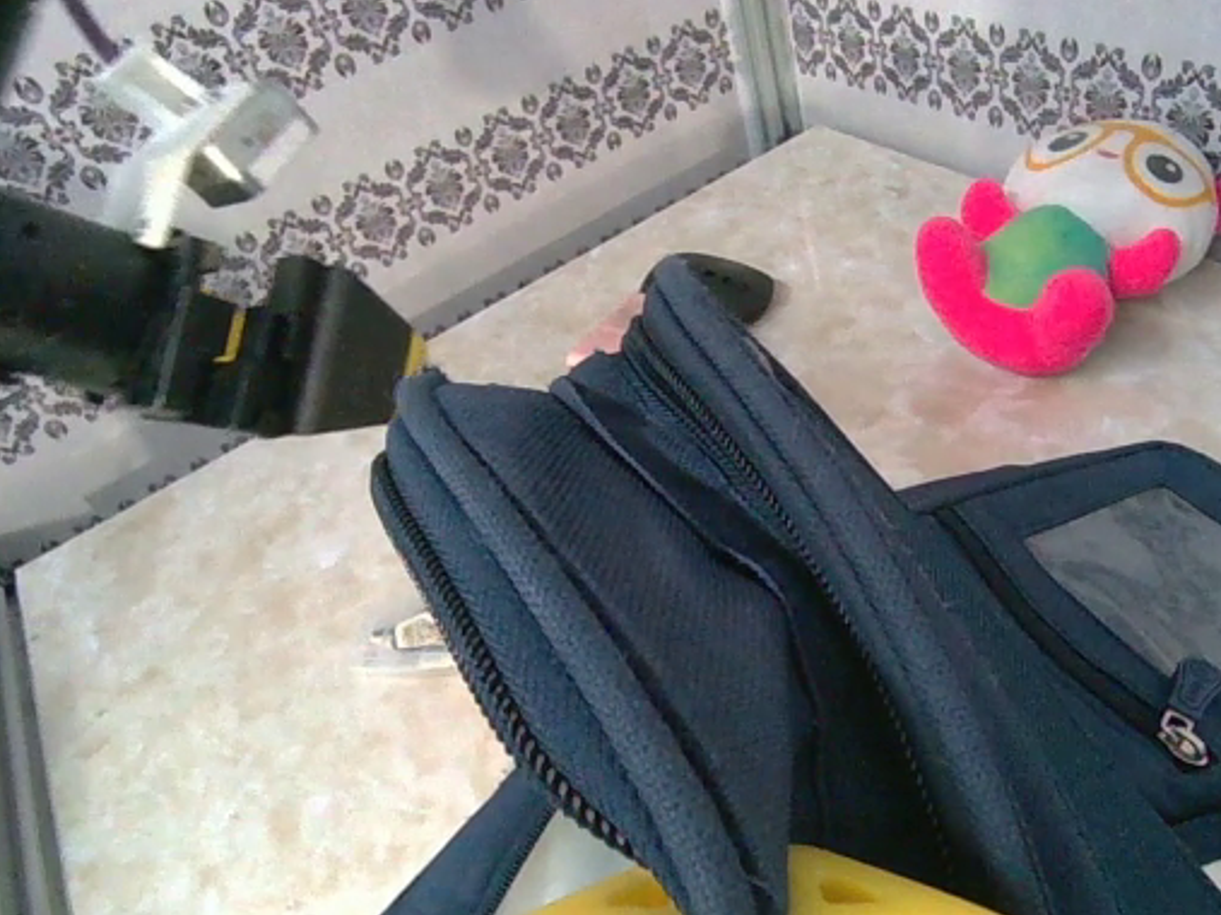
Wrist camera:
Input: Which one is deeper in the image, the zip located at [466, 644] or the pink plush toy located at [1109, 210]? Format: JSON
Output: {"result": "pink plush toy"}
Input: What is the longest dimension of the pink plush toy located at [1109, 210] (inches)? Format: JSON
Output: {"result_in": 7}
